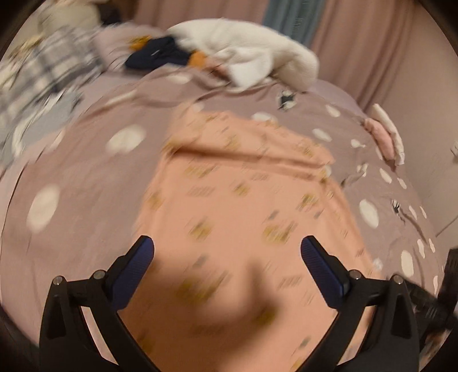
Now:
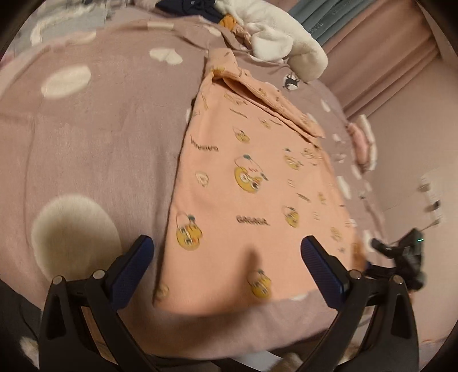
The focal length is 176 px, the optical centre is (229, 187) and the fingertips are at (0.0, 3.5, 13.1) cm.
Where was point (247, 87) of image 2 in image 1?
[211, 150]
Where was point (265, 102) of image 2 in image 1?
[242, 154]
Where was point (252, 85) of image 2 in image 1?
[215, 145]
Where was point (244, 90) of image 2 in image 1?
[212, 152]
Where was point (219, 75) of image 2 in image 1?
[175, 148]
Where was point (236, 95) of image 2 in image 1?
[202, 162]
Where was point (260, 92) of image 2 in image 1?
[229, 148]
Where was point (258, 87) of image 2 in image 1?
[224, 144]
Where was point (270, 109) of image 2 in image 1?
[252, 160]
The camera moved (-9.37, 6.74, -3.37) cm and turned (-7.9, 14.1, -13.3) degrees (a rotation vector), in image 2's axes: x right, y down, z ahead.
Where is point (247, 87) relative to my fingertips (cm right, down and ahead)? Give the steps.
In image 1: (211, 150)
Lens distortion: large, but it mostly cancels out here
Without the rotation = (211, 150) rotated by (7.9, -14.1, 13.3) degrees = (177, 112)
Shift in x = 177 - 247 = -70 px
Pixels from centre = 177 - 229 = -52 px
Depth = (focal length * move right - pixels from centre * move ahead) / shift = (176 * (-9.37) - (-52) * (-3.37)) / (-70) = (-1649.12 - 175.24) / (-70) = -1824.36 / (-70) = 26.1 cm
Right of the camera: about 3.0 cm
Down from the camera: about -16.8 cm
Offset = (right, down, depth) - fingertips = (3.0, -16.8, 26.1) - (0.0, 3.5, 13.1) = (3.0, -20.3, 13.0) cm
Between the fingers? no
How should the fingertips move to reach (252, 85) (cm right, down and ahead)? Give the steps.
In image 1: (215, 145)
Lens distortion: large, but it mostly cancels out here
Without the rotation = (215, 145) rotated by (7.9, -14.1, 13.3) degrees = (183, 108)
Shift in x = 183 - 252 = -69 px
Pixels from centre = 183 - 229 = -46 px
Depth = (focal length * move right - pixels from centre * move ahead) / shift = (176 * (-9.37) - (-46) * (-3.37)) / (-69) = (-1649.12 - 155.02) / (-69) = -1804.14 / (-69) = 26.1 cm
Right of the camera: about 3.9 cm
Down from the camera: about -17.2 cm
Offset = (right, down, depth) - fingertips = (3.9, -17.2, 26.1) - (0.0, 3.5, 13.1) = (3.9, -20.7, 13.0) cm
Between the fingers? no
